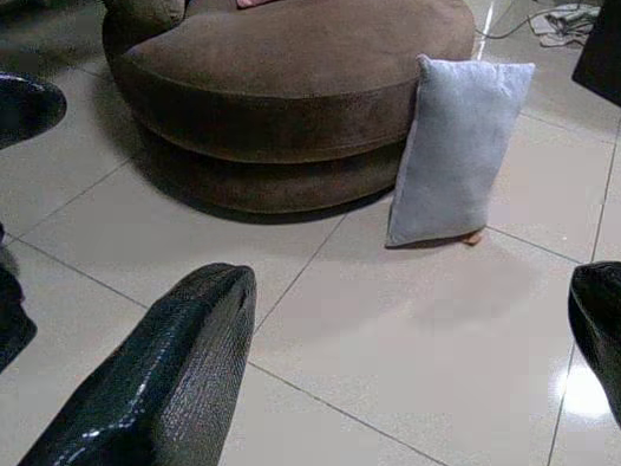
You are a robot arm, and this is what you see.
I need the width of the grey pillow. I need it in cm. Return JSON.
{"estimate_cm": 19.8}

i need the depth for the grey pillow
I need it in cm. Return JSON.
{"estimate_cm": 90.7}

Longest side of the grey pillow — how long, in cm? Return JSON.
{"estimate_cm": 36.8}

